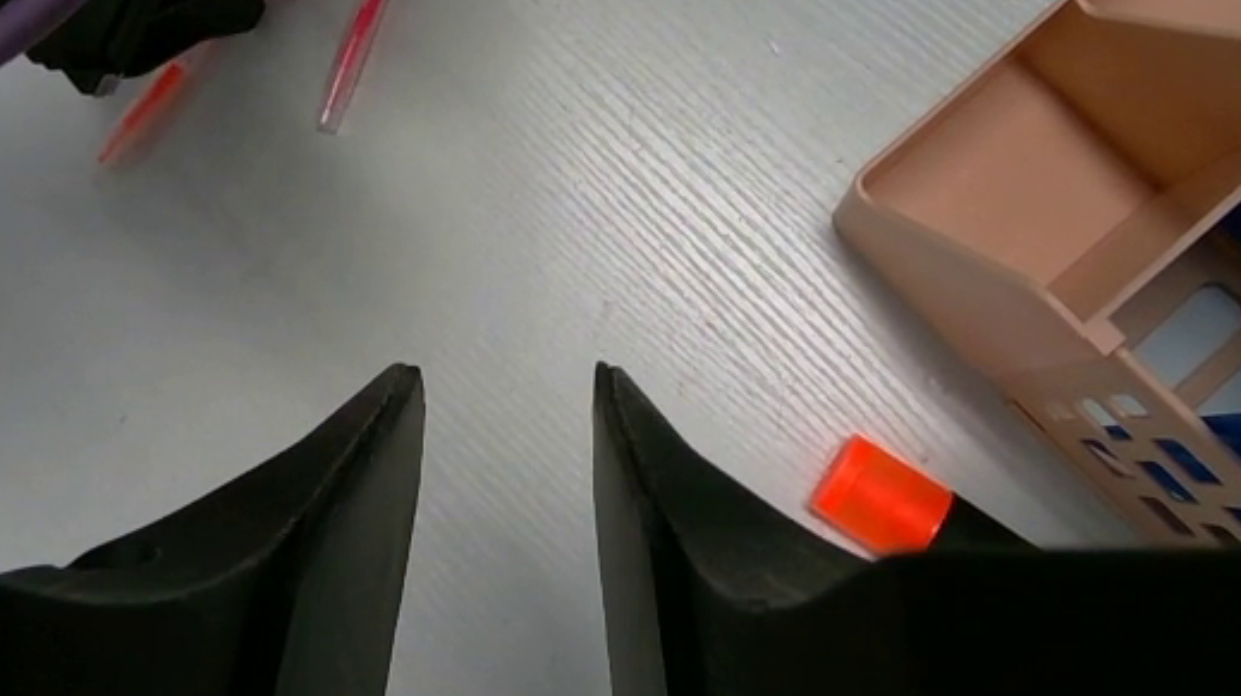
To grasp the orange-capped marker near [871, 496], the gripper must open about 34 millimeters.
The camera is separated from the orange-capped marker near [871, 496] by 271 millimeters.
